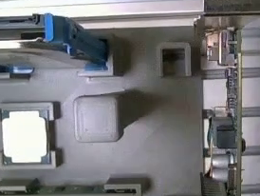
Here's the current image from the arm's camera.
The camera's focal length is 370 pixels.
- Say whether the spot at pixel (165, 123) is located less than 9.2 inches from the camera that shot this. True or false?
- False
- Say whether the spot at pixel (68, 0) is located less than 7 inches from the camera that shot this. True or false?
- False
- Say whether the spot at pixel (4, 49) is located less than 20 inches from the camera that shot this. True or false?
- True
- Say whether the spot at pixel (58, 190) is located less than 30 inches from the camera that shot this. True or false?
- True
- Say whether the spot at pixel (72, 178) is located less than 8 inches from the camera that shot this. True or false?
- False
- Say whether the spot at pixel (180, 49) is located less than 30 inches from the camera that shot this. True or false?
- True
